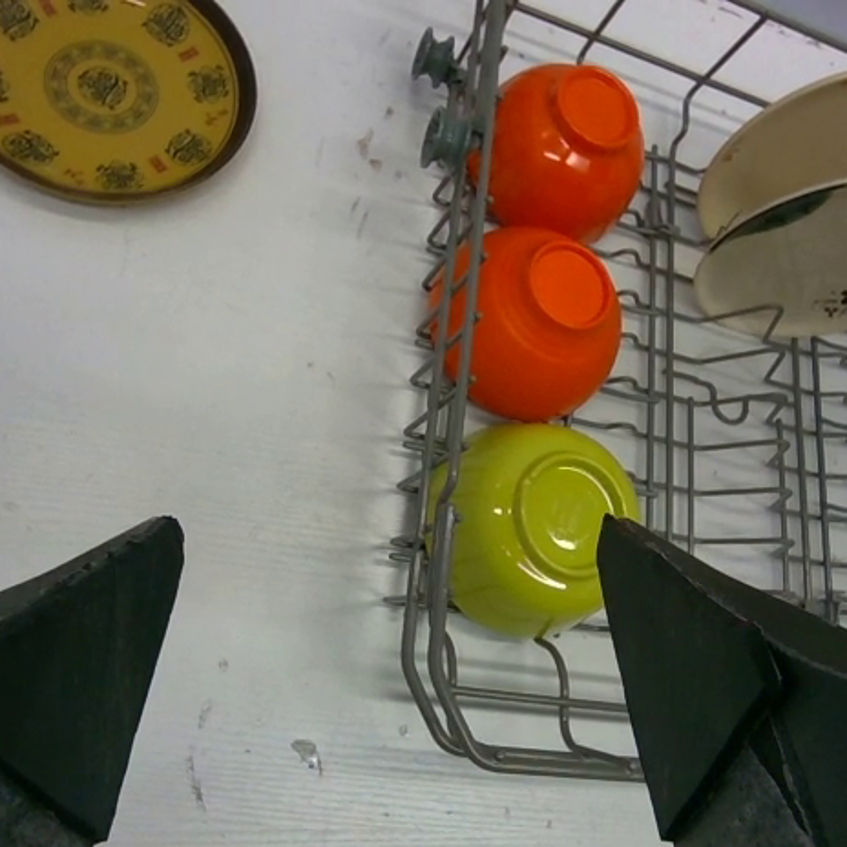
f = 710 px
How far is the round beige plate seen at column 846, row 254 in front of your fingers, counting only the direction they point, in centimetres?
28.5 cm

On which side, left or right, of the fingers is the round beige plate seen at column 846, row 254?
right

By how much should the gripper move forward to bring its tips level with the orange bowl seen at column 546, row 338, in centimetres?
19.5 cm

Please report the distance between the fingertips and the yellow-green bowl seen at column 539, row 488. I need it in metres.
0.194 m

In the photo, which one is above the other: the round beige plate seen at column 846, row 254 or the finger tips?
the round beige plate seen at column 846, row 254

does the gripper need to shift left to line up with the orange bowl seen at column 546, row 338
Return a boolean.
false

